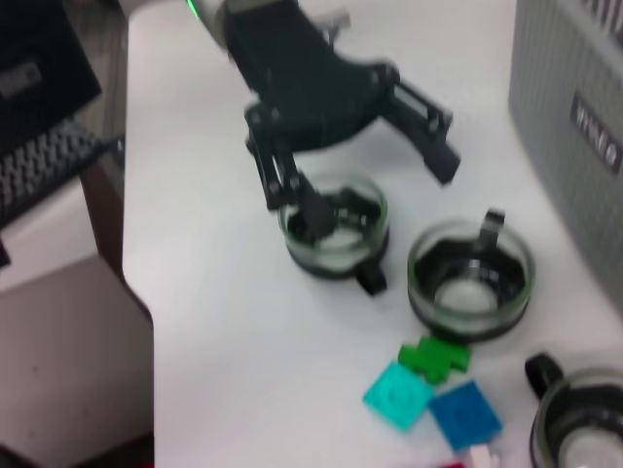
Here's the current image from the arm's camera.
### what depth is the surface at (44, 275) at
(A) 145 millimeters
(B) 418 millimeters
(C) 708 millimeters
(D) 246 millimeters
C

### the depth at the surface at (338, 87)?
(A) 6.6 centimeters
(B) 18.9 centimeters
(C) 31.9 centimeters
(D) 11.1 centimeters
C

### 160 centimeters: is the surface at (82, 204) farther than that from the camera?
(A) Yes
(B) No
B

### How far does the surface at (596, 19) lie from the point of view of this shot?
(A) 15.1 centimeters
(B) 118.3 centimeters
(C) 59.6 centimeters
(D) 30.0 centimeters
D

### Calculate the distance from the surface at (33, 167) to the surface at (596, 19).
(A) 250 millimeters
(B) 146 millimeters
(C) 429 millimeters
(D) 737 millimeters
D

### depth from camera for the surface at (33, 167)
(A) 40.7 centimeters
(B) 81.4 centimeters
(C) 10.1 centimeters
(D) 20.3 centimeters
B

